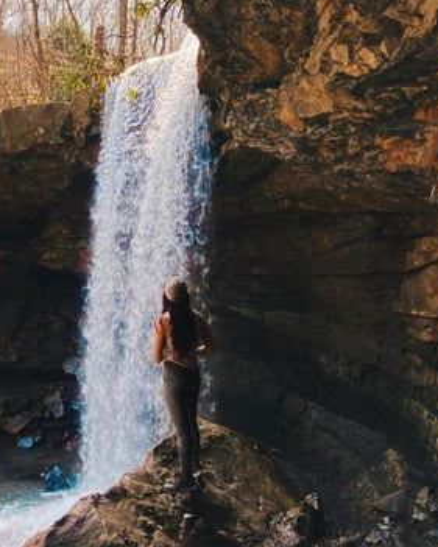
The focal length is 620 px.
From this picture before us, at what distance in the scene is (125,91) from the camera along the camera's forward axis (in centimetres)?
1040

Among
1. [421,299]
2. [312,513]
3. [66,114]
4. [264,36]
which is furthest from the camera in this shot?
[66,114]

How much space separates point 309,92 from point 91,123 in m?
4.85

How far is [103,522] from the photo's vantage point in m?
4.81

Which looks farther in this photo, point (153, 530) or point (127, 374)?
point (127, 374)

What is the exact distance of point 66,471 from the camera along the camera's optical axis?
10636 millimetres

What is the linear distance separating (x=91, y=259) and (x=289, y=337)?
159 inches

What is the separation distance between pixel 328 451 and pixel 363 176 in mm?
4658

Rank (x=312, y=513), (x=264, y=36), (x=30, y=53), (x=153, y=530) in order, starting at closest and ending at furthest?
1. (x=153, y=530)
2. (x=312, y=513)
3. (x=264, y=36)
4. (x=30, y=53)

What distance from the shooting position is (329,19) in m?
6.10

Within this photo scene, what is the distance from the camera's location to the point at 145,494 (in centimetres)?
535

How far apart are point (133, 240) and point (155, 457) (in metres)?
5.32

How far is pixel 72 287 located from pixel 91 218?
7.96 feet

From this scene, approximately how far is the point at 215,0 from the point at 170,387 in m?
4.53

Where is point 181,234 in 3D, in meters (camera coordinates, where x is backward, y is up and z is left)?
(-10.25, 0.67, 0.66)

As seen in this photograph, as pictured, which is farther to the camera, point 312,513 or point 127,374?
point 127,374

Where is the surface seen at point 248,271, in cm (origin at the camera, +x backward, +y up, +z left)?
(-1101, 9, -42)

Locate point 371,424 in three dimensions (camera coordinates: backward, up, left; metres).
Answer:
(-10.29, -2.16, -2.15)

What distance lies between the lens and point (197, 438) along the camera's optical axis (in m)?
5.58

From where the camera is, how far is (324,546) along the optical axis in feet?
19.0

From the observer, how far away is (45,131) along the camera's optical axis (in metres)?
10.6

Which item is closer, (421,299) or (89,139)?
(421,299)

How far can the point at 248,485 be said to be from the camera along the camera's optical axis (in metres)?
6.13
